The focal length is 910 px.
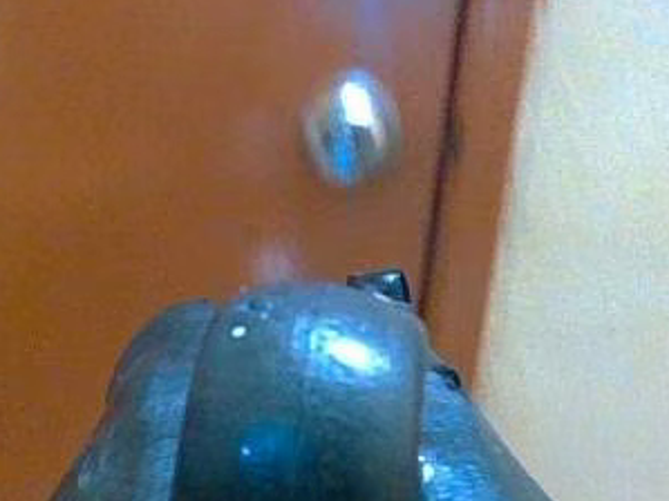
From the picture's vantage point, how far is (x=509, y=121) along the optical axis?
537 mm

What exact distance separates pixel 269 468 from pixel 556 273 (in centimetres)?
51.6

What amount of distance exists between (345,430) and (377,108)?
493 mm

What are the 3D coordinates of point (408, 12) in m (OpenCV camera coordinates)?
(0.040, -0.132, 0.524)

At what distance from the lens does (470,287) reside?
561 mm

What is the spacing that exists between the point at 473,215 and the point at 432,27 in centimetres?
11.0

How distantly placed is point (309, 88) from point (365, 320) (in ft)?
1.63

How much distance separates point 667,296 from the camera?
0.55m

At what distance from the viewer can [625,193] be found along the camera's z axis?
0.54 meters

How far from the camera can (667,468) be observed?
56.7cm

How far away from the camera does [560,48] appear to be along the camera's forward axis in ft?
1.74

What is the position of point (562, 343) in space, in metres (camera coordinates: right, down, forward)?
(0.133, 0.055, 0.562)

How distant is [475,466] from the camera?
0.224 ft

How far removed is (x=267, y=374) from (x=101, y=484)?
16 millimetres

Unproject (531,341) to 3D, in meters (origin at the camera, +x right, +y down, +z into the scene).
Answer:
(0.116, 0.054, 0.566)

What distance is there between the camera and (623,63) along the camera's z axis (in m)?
0.53

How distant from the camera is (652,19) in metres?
0.52
